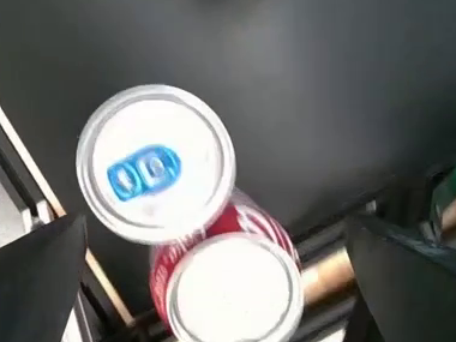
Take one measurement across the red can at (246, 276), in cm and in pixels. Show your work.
True size ≈ 5.6 cm
Edges: (173, 330), (291, 244)
Size in the image = √((291 - 173)² + (330 - 244)²) = 146 px
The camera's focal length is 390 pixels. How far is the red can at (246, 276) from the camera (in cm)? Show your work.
Distance = focal length · true size / size in the image = 390 · 5.6 / 146 = 15.0 cm
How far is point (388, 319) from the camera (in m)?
0.09
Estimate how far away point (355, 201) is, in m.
0.27
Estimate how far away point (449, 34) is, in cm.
25.8
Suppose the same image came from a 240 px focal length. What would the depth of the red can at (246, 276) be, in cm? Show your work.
Distance = focal length · true size / size in the image = 240 · 5.6 / 146 = 9.2 cm
